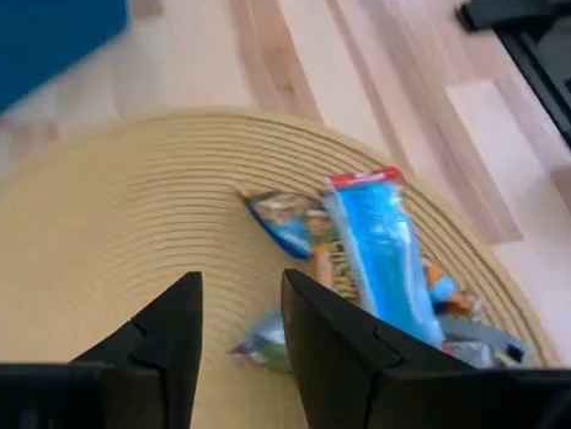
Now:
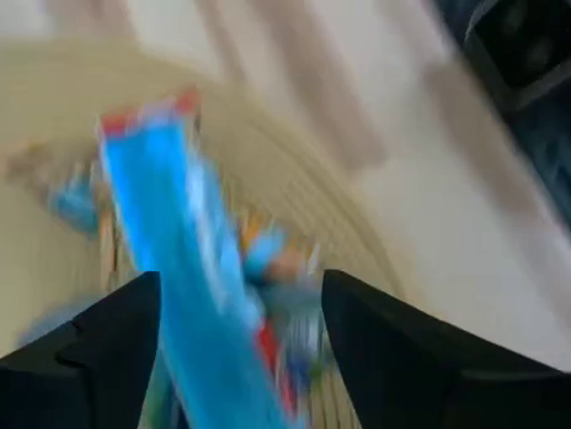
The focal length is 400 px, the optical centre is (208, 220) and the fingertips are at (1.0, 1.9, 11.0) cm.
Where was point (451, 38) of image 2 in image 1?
[569, 149]
